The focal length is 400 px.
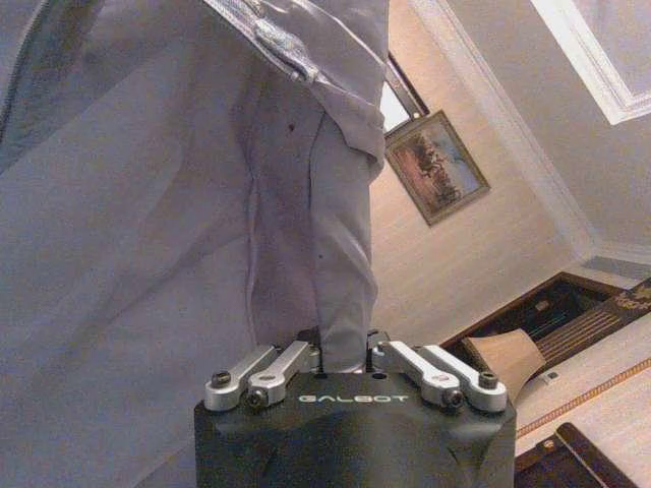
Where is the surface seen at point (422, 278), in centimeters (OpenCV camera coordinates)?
(92.8, 28.4, 363.3)

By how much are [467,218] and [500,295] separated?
2.516 feet

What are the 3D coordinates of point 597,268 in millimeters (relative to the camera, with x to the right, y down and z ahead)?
(2217, 176, 3161)

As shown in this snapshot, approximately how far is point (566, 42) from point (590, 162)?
933 mm

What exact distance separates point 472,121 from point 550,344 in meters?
1.968

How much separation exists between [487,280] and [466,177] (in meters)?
0.944

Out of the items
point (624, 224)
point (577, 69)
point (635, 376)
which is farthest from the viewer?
point (624, 224)

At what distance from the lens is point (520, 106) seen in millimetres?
3319

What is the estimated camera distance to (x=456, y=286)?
11.859 ft

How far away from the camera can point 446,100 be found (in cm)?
348.7

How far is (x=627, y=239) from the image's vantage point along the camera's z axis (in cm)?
307.3

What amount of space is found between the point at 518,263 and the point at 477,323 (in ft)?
2.139

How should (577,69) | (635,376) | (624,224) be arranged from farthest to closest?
(624,224)
(577,69)
(635,376)

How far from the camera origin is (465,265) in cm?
359.1

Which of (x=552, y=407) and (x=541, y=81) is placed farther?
(x=541, y=81)

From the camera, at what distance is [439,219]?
11.717ft

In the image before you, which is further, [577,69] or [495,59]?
[495,59]

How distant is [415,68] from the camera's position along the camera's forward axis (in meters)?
3.490

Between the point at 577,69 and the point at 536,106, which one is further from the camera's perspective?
the point at 536,106

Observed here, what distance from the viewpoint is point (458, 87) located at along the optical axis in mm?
3469

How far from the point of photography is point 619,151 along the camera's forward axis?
2.568 m

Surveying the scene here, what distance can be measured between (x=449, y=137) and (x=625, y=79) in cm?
134.2

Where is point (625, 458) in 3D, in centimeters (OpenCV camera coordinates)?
(123.5, 85.8, 160.5)
